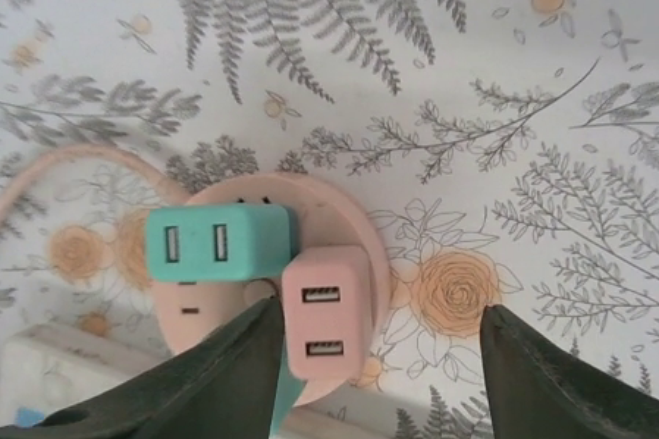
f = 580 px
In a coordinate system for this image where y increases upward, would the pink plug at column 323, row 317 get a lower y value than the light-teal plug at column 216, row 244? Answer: Yes
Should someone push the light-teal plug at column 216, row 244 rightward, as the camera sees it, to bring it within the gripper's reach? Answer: Yes
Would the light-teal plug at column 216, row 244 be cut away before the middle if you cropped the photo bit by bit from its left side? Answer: Yes
